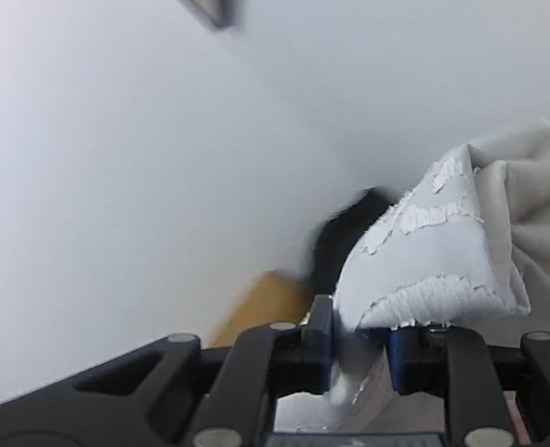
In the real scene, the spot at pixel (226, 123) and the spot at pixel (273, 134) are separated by 14.6 centimeters, point to point.
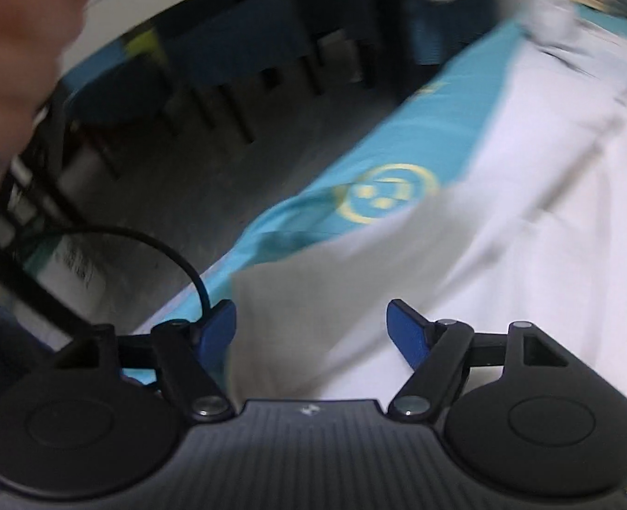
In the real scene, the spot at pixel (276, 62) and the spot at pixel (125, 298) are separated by 87.6 centimeters, point to point.
